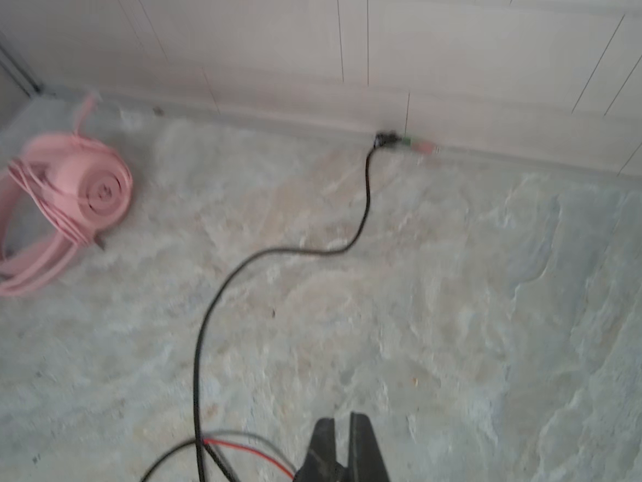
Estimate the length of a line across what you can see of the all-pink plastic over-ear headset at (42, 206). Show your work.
Physical span ~ 14.1 cm
Endpoints: (7, 166), (80, 248)
Span in the image = sqrt((80 - 7)**2 + (248 - 166)**2) = 110 px
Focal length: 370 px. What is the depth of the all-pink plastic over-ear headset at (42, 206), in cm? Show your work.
Depth = focal length * physical span / span in the image = 370 * 14.1 / 110 = 47.4 cm
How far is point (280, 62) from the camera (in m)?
0.545
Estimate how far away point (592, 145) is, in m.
0.511
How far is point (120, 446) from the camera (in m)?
0.386
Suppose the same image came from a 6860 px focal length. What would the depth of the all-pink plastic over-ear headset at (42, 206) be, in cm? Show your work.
Depth = focal length * physical span / span in the image = 6860 * 14.1 / 110 = 879.3 cm
